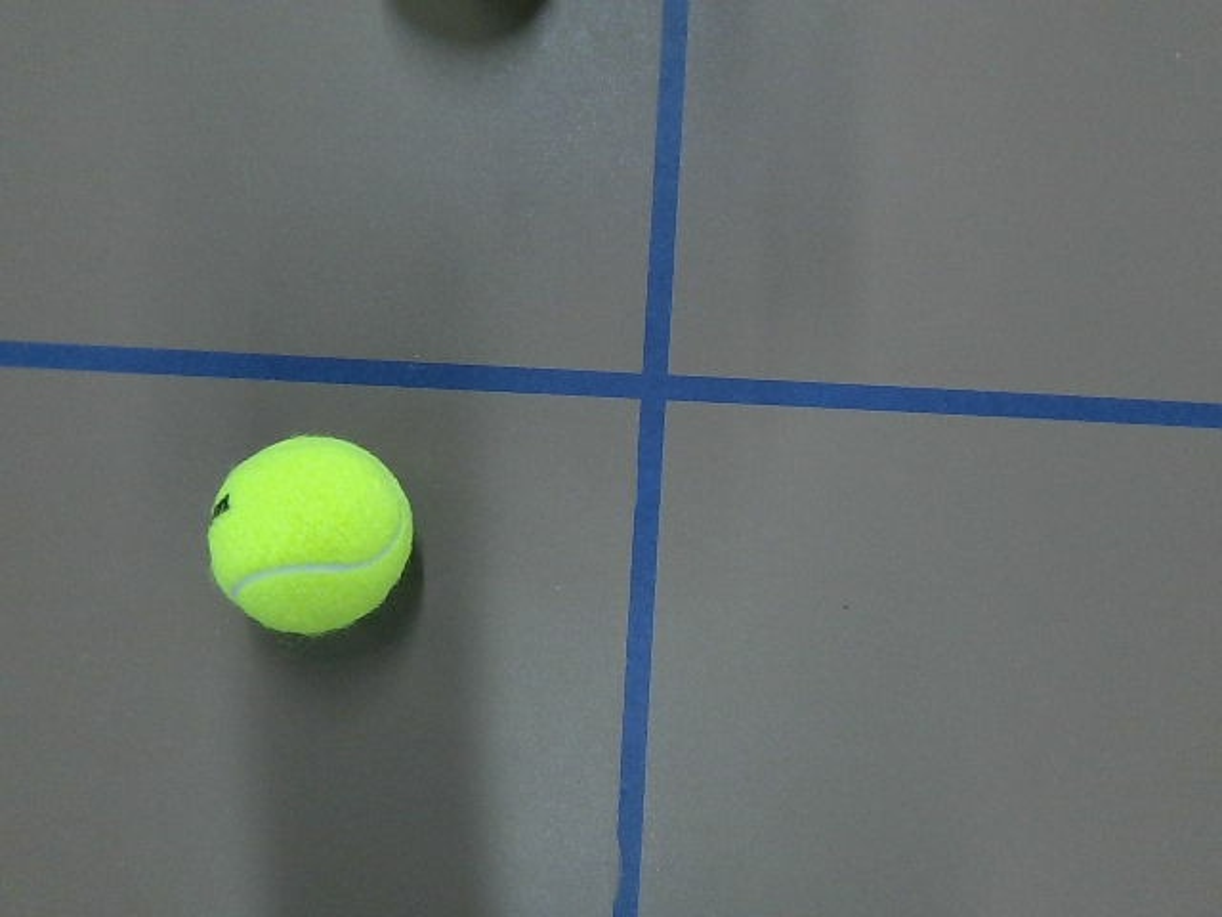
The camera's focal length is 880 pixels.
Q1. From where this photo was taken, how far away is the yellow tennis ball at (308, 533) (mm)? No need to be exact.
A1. Approximately 284 millimetres

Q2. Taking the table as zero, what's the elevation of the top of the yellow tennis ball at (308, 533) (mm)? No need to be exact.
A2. Approximately 64 millimetres

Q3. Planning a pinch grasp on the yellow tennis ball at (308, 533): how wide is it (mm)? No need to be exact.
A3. Approximately 65 millimetres

